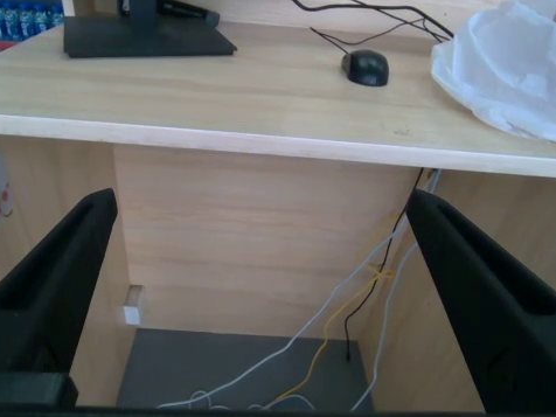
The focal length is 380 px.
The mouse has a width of 5 cm.
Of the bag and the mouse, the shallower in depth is the bag.
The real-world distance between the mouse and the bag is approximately 16 cm.
